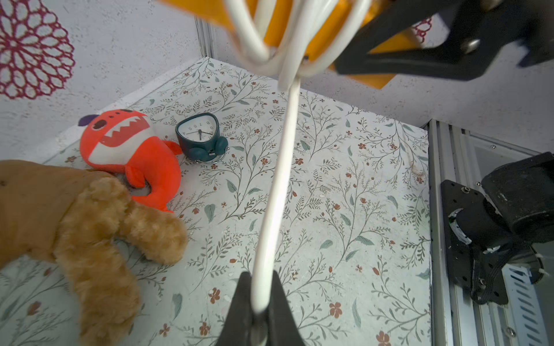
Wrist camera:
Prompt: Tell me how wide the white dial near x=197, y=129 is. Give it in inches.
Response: roughly 2.7 in

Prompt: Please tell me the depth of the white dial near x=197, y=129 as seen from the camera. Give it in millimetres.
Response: roughly 389 mm

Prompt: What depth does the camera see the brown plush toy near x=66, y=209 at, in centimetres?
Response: roughly 21.9 cm

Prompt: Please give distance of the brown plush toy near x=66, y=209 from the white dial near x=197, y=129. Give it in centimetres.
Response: roughly 22.7 cm

